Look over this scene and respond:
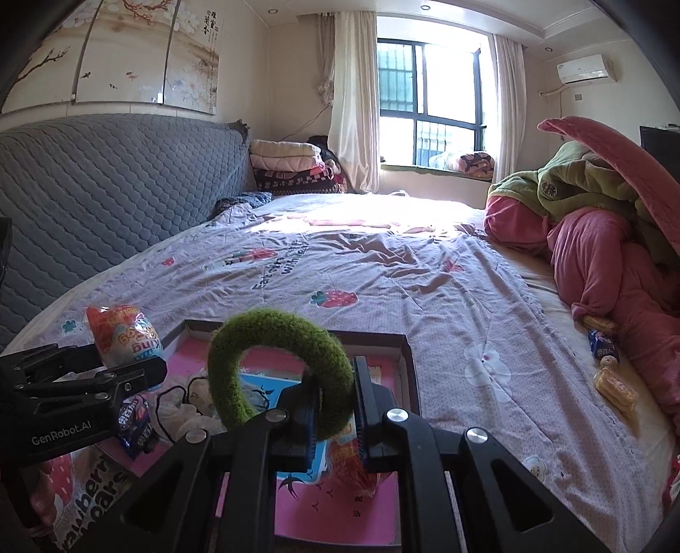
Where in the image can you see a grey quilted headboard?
(106, 183)

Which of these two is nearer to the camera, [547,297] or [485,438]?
[485,438]

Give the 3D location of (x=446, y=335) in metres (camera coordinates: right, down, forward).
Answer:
(0.149, 0.052, 0.333)

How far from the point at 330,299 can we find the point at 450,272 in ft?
0.855

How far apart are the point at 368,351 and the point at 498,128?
3115 millimetres

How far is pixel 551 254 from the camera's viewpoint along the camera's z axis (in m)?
0.555

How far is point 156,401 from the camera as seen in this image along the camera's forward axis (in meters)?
0.150

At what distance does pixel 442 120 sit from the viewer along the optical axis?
104.42 inches

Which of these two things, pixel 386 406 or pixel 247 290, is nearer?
pixel 386 406

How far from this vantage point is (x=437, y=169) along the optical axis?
2438mm

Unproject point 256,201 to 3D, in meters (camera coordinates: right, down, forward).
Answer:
(-0.446, -0.533, 1.330)

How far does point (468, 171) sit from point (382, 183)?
986mm

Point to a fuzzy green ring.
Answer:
[276, 362]

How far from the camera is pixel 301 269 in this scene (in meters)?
0.525

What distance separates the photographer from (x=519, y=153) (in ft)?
6.800

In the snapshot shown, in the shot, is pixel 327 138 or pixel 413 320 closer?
pixel 413 320

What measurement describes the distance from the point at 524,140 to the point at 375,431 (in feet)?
11.157

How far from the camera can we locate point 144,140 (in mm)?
687

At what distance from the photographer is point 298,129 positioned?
227.6cm
